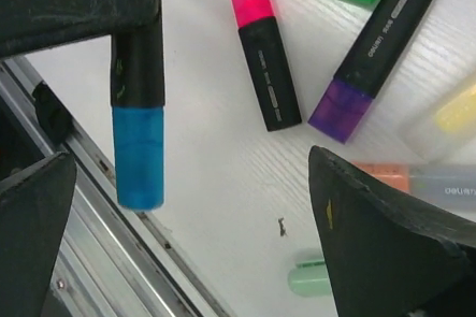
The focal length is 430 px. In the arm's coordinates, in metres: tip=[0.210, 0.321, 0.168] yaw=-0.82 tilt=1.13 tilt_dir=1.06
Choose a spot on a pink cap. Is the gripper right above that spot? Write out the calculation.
Pink cap: pixel (251, 5)
Going straight down, the gripper lands at: (190, 159)
Offset right in the image ≈ -0.032 m (as if seen from straight overhead; perspective puts the point's pixel right of the landing spot)
Offset up in the image ≈ 0.105 m
Image right, in the arm's axes = (cos(yaw), sin(yaw)) = (cos(-0.82), sin(-0.82)) = (0.682, -0.731)
Image up, in the arm's axes = (-sin(yaw), cos(yaw)) = (0.731, 0.682)
Move = offset right × image right + offset up × image up = -0.032 × (0.682, -0.731) + 0.105 × (0.731, 0.682) = (0.055, 0.095) m
Target = tip + move = (0.210, 0.321) + (0.055, 0.095) = (0.265, 0.416) m
Distance to move = √(0.055² + 0.095²) = 0.110 m
Lined up (within 0.02 m)? 0.110 ≥ 0.02, so no
